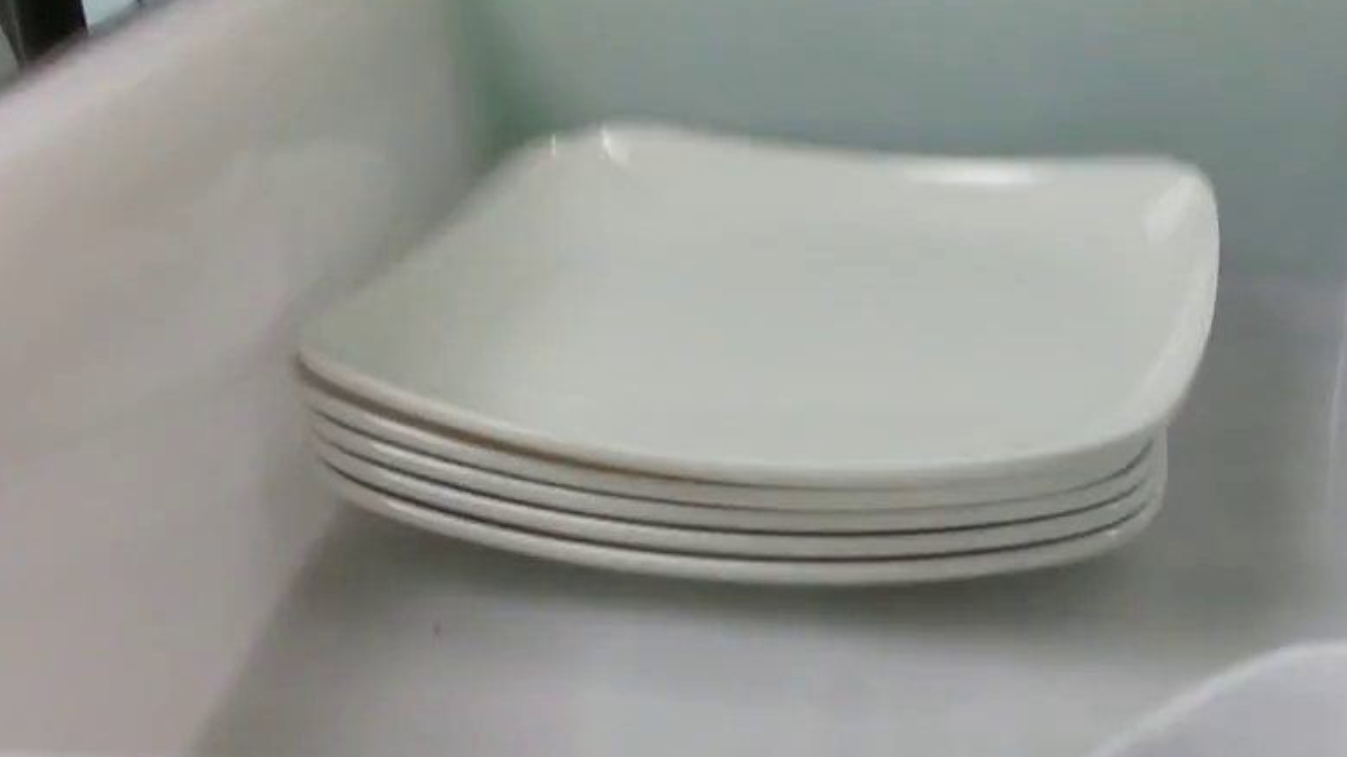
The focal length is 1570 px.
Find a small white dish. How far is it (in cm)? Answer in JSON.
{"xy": [702, 307], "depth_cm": 51.6}
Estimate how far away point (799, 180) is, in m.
0.582
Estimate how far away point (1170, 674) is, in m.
0.393
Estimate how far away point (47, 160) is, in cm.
33.5
